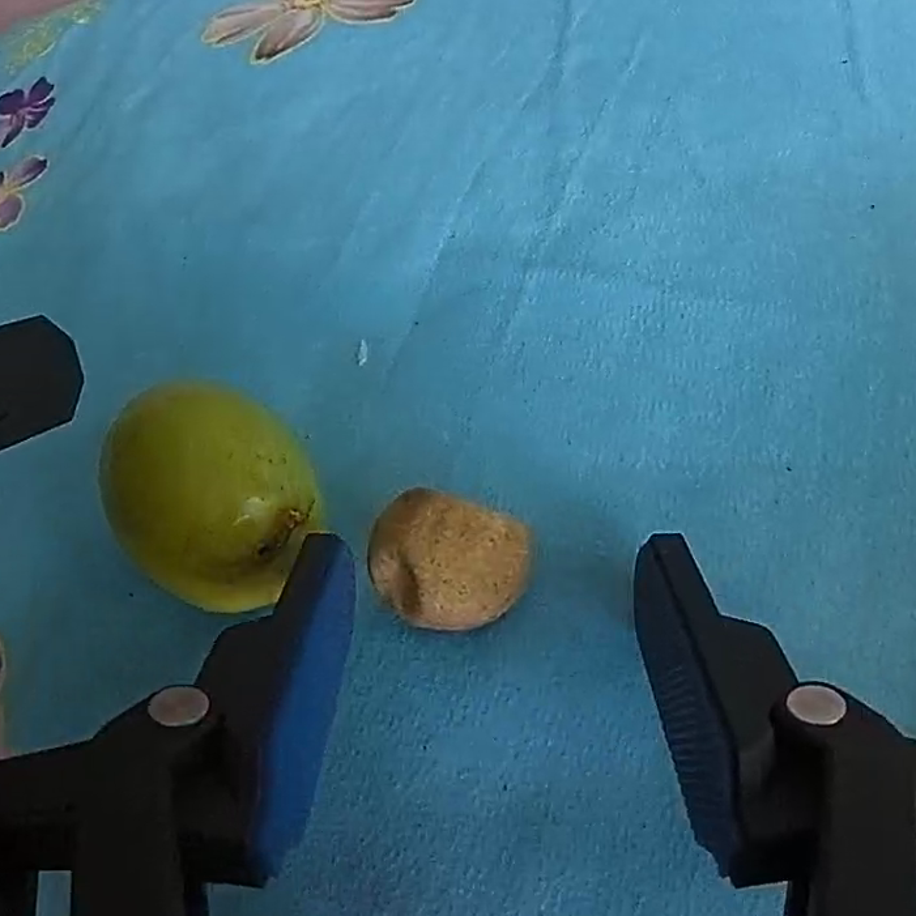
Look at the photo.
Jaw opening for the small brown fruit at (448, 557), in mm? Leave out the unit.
26
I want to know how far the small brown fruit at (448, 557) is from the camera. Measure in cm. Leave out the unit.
11.8
